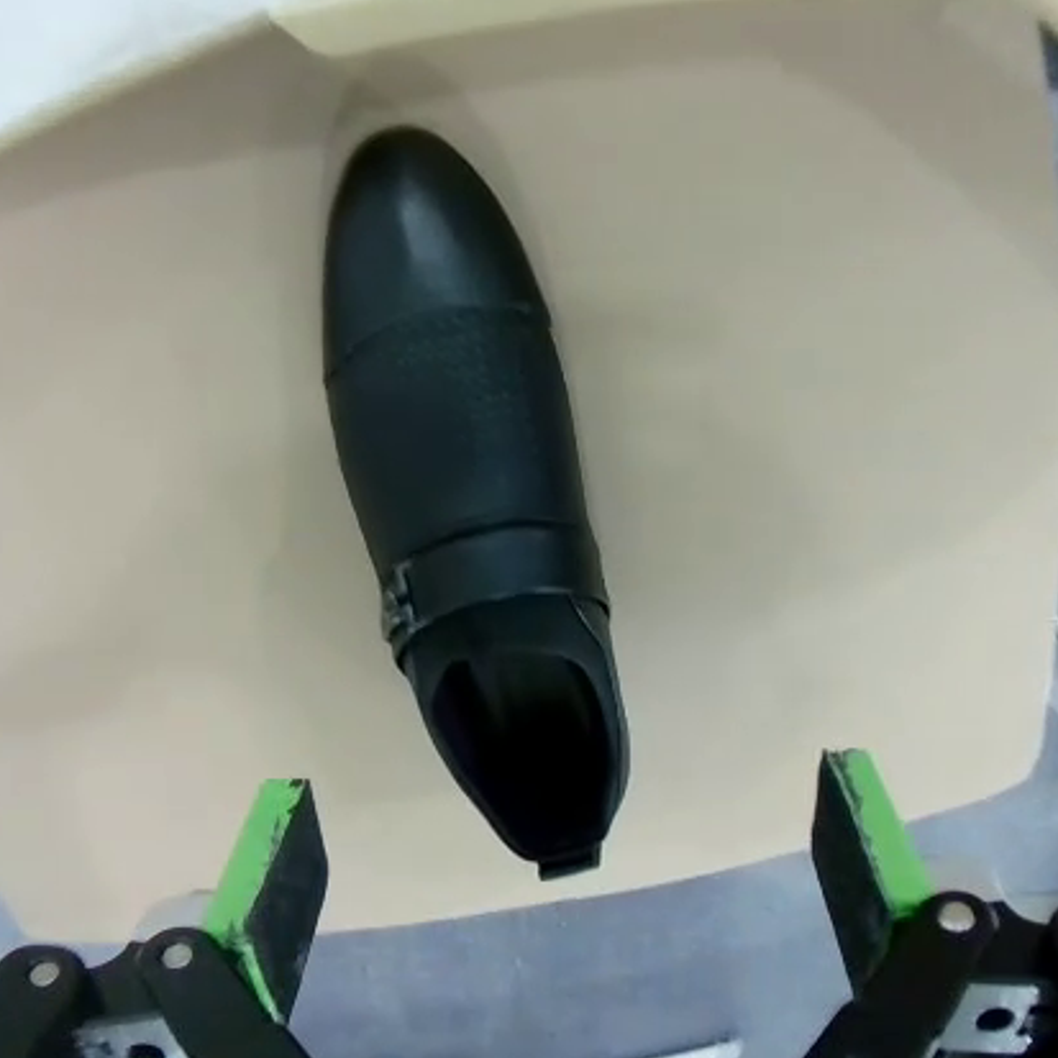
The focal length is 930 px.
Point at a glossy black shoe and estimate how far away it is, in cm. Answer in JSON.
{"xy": [452, 421], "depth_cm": 29.3}
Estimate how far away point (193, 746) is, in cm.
41.4
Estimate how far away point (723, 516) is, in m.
0.358
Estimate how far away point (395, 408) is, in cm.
29.8
